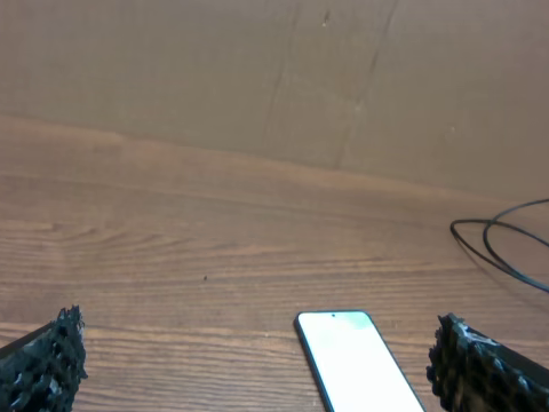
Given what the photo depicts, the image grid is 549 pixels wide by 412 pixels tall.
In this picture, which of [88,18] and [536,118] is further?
[536,118]

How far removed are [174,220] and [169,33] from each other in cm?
28.3

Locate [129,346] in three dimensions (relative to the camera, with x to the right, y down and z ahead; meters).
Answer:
(-0.107, 0.103, 0.269)

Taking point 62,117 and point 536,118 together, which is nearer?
point 62,117

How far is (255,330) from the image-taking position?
1.026 ft

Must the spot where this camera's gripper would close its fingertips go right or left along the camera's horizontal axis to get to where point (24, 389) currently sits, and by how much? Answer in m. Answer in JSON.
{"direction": "left", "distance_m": 0.047}

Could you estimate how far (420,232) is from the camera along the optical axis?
21.54 inches

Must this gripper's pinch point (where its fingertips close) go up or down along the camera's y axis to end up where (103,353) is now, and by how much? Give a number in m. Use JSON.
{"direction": "down", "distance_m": 0.071}

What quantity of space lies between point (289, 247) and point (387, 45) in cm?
37.7

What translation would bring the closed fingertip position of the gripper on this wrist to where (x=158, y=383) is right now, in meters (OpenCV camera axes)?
(-0.076, 0.088, 0.155)

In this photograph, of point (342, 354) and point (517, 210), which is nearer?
point (342, 354)

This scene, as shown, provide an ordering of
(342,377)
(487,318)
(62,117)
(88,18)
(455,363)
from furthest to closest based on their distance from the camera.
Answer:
(62,117)
(88,18)
(487,318)
(342,377)
(455,363)

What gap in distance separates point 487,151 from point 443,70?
20.4cm

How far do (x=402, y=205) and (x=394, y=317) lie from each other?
276 mm

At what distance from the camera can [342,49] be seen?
580mm

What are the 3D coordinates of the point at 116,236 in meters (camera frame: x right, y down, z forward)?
(-0.159, 0.030, 0.367)

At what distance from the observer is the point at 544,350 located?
0.391 meters

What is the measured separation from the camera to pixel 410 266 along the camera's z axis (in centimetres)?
46.4

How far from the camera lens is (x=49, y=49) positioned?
0.499 meters

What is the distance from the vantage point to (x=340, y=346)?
1.027 ft

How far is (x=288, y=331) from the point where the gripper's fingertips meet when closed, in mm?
240

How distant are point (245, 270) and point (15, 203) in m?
0.245

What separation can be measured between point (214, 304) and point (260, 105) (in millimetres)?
370

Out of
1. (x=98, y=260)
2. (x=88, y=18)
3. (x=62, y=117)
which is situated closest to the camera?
(x=98, y=260)

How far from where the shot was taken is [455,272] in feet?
1.561

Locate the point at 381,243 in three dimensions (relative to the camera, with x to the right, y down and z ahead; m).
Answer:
(0.140, 0.049, 0.493)

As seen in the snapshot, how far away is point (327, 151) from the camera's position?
661mm
